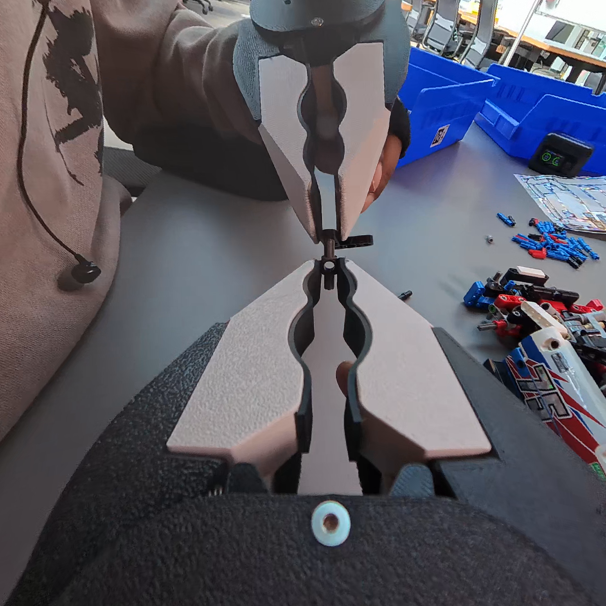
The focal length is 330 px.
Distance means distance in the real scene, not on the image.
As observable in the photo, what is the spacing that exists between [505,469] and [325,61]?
206 millimetres

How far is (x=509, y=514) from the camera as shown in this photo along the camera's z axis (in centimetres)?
5.2

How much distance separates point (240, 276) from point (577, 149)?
56.8 cm

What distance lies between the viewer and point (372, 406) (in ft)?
0.235

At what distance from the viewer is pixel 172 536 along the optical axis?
51mm

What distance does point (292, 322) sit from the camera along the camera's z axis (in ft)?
0.317

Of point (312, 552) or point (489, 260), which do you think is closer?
point (312, 552)

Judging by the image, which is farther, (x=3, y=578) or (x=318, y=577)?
(x=3, y=578)

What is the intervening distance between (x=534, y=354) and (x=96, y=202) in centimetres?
30.8

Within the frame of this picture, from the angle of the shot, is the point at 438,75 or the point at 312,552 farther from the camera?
the point at 438,75

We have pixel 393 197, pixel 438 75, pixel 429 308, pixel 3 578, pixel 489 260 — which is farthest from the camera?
pixel 438 75

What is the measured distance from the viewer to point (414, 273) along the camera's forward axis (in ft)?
0.940

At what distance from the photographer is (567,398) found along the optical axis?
17.0 cm

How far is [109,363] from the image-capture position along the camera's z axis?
193mm

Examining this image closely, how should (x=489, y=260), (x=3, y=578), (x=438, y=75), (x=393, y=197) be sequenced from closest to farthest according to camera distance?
(x=3, y=578) < (x=489, y=260) < (x=393, y=197) < (x=438, y=75)

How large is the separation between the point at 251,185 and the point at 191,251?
0.104 meters

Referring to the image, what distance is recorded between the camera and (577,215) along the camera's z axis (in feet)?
1.344

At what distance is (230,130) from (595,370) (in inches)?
13.86

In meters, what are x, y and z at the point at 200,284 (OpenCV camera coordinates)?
(-0.071, -0.014, 0.242)

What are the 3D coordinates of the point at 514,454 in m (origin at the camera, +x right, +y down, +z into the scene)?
(0.040, 0.029, 0.060)

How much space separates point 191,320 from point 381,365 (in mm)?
166

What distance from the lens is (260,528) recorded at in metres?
0.051

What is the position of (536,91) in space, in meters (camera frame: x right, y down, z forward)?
(0.496, -0.450, 0.638)
